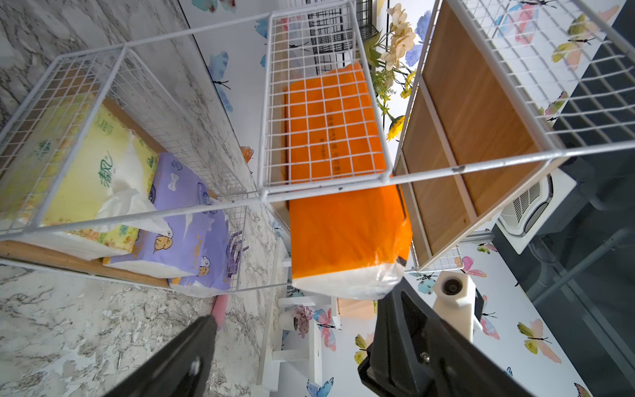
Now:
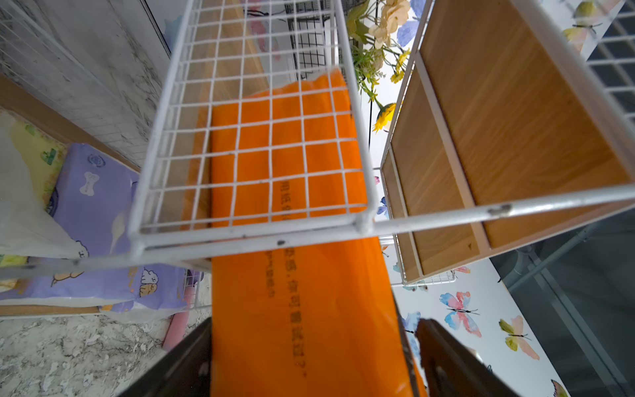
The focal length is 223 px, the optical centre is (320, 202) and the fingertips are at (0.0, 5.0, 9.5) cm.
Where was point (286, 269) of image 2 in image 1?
[339, 210]
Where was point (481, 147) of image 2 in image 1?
[467, 144]
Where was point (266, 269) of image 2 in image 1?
[330, 208]
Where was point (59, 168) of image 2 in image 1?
[155, 170]
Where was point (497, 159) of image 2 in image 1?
[478, 151]
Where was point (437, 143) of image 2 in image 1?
[437, 145]
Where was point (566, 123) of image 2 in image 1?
[513, 122]
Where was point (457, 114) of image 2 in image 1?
[450, 121]
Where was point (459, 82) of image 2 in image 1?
[450, 100]
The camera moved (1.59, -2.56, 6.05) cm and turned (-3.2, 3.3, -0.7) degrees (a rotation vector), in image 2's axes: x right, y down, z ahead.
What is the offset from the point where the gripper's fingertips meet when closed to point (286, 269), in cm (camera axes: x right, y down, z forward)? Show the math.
Same point in image 1: (339, 210)
Lens distortion: small
With the camera's turn undone = (339, 210) rotated by (3.2, -3.3, 0.7) degrees = (326, 198)
Disparity in y = 198 - 269 = -71 px
Pixels from centre = 198 - 202 = -4 px
Depth = (focal length * move down - pixels from centre * move ahead) / disparity = (223 * (-2.56) - (-4) * 6.05) / (-71) = (-570.88 - (-24.2)) / (-71) = -546.68 / (-71) = 7.7 cm
Right of the camera = (x - centre x) * depth / focal length = (286 - 320) * 7.7 / 223 = -1.2 cm
Down from the camera = (y - centre y) * depth / focal length = (269 - 202) * 7.7 / 223 = 2.3 cm
From the fingertips = (right, down, depth) - fingertips = (-1.2, 2.3, 7.7) - (0.0, 5.0, 9.5) = (-1.2, -2.7, -1.8) cm
Between the fingers? no
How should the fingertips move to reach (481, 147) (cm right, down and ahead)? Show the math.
Same point in image 1: (467, 144)
Lens distortion: small
With the camera's turn undone = (467, 144) rotated by (3.2, -3.3, 0.7) degrees = (452, 135)
Disparity in x = 452 - 481 = -29 px
Pixels from centre = 452 - 320 = 132 px
Depth = (focal length * move right - pixels from centre * move ahead) / disparity = (223 * 1.59 - 132 * 6.05) / (-29) = (354.57 - 798.6) / (-29) = -444.03 / (-29) = 15.3 cm
Right of the camera ~ 11.1 cm
Down from the camera ~ -3.5 cm
From the fingertips = (right, down, depth) - fingertips = (11.1, -3.5, 15.3) - (0.0, 5.0, 9.5) = (11.1, -8.5, 5.8) cm
Between the fingers? no
